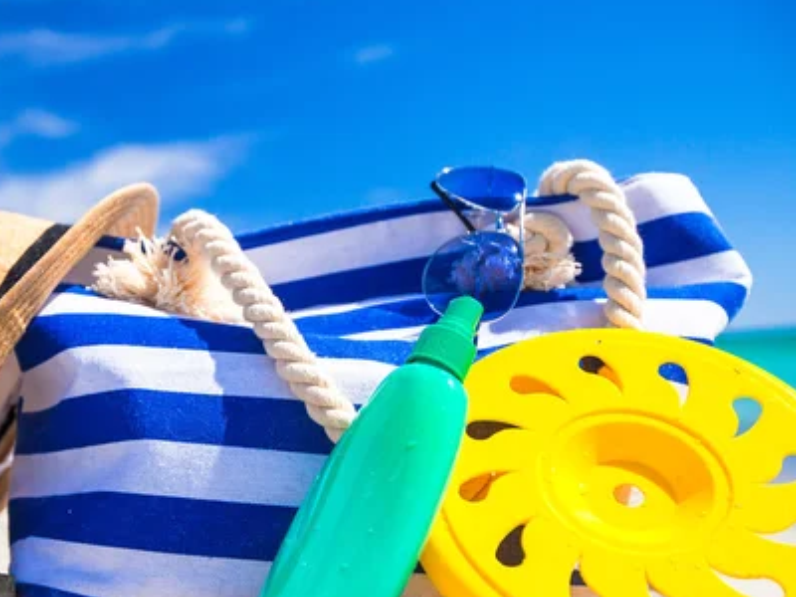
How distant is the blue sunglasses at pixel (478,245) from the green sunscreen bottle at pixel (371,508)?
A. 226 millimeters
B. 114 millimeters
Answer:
A
